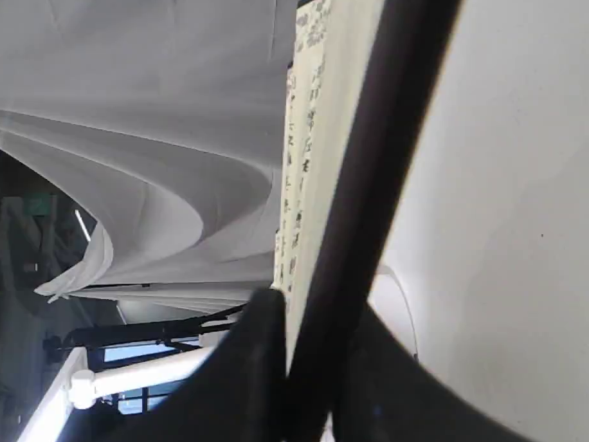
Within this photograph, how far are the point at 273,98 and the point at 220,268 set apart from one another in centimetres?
106.3

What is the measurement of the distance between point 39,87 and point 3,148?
0.944 feet

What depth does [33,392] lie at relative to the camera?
519.9cm

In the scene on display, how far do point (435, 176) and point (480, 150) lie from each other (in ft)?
0.278

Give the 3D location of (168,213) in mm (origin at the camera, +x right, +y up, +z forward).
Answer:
(-470, 27, 2179)

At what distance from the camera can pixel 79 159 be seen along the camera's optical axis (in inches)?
72.68

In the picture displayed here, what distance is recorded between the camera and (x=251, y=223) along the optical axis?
2.340 meters

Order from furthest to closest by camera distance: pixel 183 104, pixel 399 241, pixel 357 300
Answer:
pixel 183 104, pixel 399 241, pixel 357 300

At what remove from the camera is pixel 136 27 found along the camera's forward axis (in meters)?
1.473

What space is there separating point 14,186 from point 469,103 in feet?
16.657

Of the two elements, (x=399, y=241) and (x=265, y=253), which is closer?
(x=399, y=241)

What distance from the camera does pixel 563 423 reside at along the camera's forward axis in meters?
0.321

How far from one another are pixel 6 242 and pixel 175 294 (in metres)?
3.118

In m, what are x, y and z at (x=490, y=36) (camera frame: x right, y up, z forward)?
(0.127, 0.119, 0.370)

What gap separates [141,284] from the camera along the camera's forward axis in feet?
8.687

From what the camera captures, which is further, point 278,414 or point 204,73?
point 204,73

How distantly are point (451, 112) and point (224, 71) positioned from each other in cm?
129.0

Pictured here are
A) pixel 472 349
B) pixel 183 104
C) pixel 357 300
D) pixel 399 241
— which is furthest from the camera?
pixel 183 104

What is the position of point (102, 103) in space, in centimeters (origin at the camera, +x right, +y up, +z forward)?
(-54.8, 33.5, 166.8)

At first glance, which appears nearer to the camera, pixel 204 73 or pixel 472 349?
pixel 472 349

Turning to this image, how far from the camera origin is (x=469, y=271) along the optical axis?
420 mm

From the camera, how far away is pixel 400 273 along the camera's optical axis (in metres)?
0.579

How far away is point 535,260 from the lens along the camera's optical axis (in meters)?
0.334
